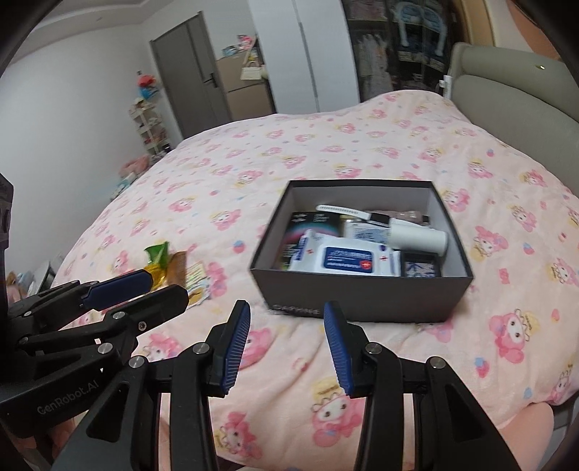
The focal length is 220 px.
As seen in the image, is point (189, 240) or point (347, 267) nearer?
point (347, 267)

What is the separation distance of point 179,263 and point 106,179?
7.097 feet

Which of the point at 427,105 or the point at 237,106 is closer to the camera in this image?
the point at 427,105

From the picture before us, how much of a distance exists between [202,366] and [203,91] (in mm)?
3020

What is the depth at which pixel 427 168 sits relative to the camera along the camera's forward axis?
526 millimetres

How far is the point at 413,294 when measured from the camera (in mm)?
239

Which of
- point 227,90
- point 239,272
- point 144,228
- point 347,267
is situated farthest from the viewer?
point 227,90

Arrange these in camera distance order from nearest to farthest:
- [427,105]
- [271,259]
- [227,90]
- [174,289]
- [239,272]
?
[174,289] < [271,259] < [239,272] < [427,105] < [227,90]

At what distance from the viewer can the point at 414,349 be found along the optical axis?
249 mm

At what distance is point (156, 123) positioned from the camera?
2039mm

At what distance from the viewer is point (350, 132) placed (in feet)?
2.731

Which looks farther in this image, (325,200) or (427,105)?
(427,105)

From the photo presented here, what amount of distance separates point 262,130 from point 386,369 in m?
1.127

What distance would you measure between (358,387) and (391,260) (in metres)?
0.283

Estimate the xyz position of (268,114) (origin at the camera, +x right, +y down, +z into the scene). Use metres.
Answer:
(-0.172, -1.304, 1.908)

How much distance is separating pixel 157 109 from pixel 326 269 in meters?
2.943

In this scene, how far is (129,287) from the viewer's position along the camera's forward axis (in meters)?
0.132

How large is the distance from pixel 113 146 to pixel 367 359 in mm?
2723

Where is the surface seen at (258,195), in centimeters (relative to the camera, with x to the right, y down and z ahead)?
(-7.6, -14.4, 60.2)

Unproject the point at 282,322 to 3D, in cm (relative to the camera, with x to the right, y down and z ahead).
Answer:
(-0.6, 11.4, 33.1)

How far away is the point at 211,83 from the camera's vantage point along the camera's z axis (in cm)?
203.4

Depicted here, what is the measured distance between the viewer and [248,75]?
159.3 cm

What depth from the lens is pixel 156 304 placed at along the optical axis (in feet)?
0.346
